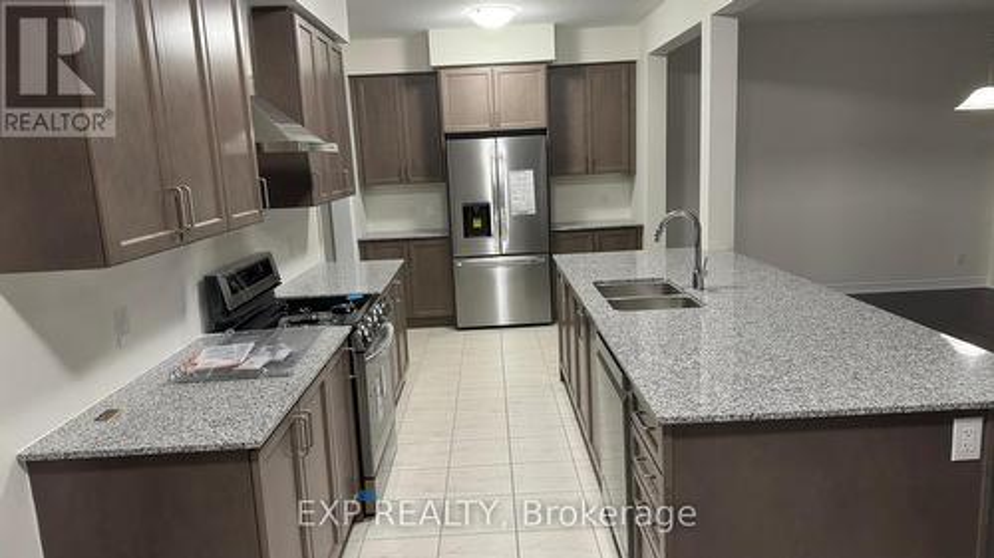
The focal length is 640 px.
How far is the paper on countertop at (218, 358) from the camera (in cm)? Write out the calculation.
Edges: (192, 360), (250, 353)
True size ~ 20.7 cm
Apparent size = sqrt((250 - 192)**2 + (360 - 353)**2) = 58 px
Depth = focal length * true size / apparent size = 640 * 20.7 / 58 = 228.4 cm
